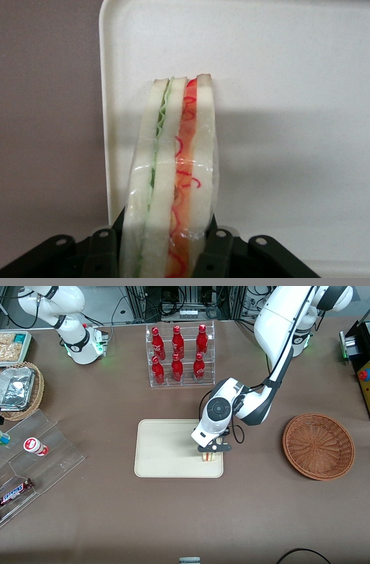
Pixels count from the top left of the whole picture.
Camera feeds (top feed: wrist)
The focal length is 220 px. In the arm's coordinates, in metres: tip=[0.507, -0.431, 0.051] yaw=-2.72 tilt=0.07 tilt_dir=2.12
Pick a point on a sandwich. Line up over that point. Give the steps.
Sandwich: at (173, 180)
Spot straight below the gripper: (169, 214)
Gap right in the picture ≈ 0.005 m
Gap up in the picture ≈ 0.040 m
Picture right, in the arm's axes = (cos(yaw), sin(yaw)) = (cos(-2.72), sin(-2.72)) = (-0.912, -0.409)
Picture up, in the arm's axes = (-sin(yaw), cos(yaw)) = (0.409, -0.912)
Move = gap right × picture right + gap up × picture up = 0.005 × (-0.912, -0.409) + 0.040 × (0.409, -0.912) = (0.012, -0.039) m
New position = tip + move = (0.507, -0.431) + (0.012, -0.039) = (0.519, -0.470) m
Length of the move = √(0.012² + (-0.039)²) = 0.041 m
Lined up before moving (within 0.02 m)? 0.041 ≥ 0.02, so no
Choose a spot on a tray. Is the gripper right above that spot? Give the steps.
Tray: at (277, 87)
Spot straight below the gripper: (169, 214)
Gap right in the picture ≈ 0.089 m
Gap up in the picture ≈ 0.089 m
Picture right, in the arm's axes = (cos(yaw), sin(yaw)) = (cos(-2.72), sin(-2.72)) = (-0.912, -0.409)
Picture up, in the arm's axes = (-sin(yaw), cos(yaw)) = (0.409, -0.912)
Move = gap right × picture right + gap up × picture up = 0.089 × (-0.912, -0.409) + 0.089 × (0.409, -0.912) = (-0.045, -0.118) m
New position = tip + move = (0.507, -0.431) + (-0.045, -0.118) = (0.462, -0.549) m
Length of the move = √((-0.045)² + (-0.118)²) = 0.126 m
Lined up (within 0.02 m)? 0.126 ≥ 0.02, so no
